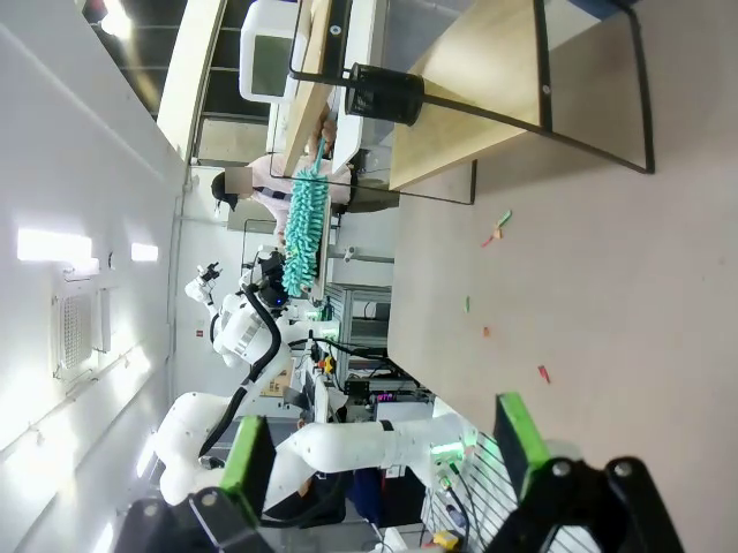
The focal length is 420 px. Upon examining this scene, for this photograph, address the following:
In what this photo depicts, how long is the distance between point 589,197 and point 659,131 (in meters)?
0.146

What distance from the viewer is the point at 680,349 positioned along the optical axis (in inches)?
13.05

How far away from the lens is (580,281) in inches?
20.06

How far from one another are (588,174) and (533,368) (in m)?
0.299

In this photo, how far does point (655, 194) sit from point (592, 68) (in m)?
0.216

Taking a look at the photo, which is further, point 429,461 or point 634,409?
point 429,461

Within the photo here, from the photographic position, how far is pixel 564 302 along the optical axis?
543mm

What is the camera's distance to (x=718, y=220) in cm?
28.6

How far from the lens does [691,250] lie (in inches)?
12.83

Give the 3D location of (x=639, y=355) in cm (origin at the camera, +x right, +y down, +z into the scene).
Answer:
(30.8, 7.3, 39.2)

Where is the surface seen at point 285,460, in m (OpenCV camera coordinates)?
(-0.166, 0.372, 0.855)

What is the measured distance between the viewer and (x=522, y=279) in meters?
0.650

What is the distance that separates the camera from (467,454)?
851 millimetres

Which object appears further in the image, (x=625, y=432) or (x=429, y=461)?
(x=429, y=461)

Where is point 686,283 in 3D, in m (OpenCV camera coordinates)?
(0.324, -0.005, 0.331)

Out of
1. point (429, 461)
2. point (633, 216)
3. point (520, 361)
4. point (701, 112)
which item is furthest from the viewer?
point (429, 461)

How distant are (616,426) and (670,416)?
0.284ft

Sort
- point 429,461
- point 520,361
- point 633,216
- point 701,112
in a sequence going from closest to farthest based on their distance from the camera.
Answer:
point 701,112
point 633,216
point 520,361
point 429,461

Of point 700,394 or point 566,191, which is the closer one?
point 700,394

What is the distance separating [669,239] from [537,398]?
1.030 ft

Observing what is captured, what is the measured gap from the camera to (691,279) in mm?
325

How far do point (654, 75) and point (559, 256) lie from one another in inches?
11.46

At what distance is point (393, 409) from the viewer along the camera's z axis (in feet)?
5.928
